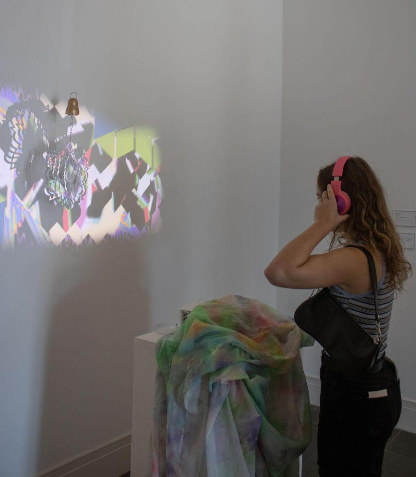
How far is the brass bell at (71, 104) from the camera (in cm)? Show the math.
Edge pixels: (74, 91), (71, 116)
True span: about 11.1 cm
Span in the image = sqrt((74 - 71)^2 + (116 - 91)^2) = 25 px
Focal length: about 470 px
Depth = focal length * true span / span in the image = 470 * 11.1 / 25 = 208.7 cm
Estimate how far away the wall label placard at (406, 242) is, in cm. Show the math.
Edge pixels: (407, 233), (407, 249)
True span: about 11.3 cm
Span in the image = 249 - 233 = 16 px
Depth = focal length * true span / span in the image = 470 * 11.3 / 16 = 331.9 cm
